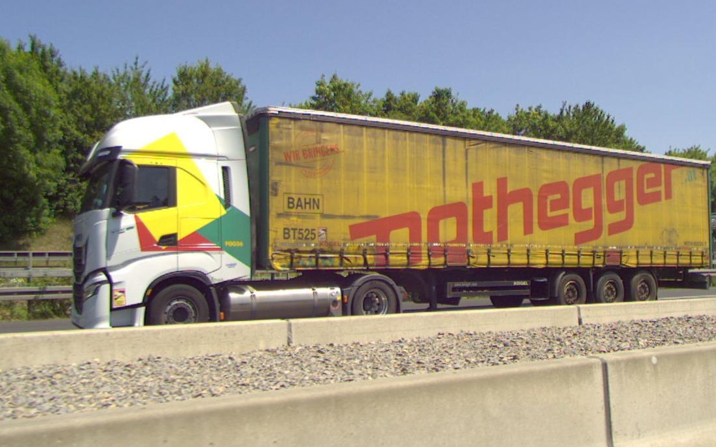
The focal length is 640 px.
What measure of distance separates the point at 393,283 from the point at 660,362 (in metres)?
9.13

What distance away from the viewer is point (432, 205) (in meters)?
13.3

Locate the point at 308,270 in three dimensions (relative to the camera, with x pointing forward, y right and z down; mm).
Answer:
(11820, -891, 827)

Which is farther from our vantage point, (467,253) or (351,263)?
(467,253)

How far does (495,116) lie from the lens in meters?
55.4

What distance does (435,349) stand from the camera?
494cm

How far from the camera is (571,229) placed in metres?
15.4

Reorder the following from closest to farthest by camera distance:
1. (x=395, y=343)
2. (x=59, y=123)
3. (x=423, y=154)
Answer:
(x=395, y=343)
(x=423, y=154)
(x=59, y=123)

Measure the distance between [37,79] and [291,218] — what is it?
2806cm

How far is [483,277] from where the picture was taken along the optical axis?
1470 cm

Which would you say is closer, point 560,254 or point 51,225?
point 560,254

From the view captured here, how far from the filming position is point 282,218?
11644 mm

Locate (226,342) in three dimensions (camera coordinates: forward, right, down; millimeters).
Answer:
(5084, -1036, 905)

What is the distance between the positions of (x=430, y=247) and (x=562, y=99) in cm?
5221

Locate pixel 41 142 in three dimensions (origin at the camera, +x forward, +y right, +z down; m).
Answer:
(34.14, -16.69, -4.13)

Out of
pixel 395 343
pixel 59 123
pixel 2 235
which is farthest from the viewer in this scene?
pixel 59 123

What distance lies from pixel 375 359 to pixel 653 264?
51.7 ft

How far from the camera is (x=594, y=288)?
626 inches

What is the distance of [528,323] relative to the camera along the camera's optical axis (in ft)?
22.2

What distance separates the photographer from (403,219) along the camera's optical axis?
12941 mm

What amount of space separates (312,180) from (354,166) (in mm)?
905

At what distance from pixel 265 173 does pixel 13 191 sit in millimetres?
27024

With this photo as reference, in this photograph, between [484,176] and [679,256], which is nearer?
[484,176]
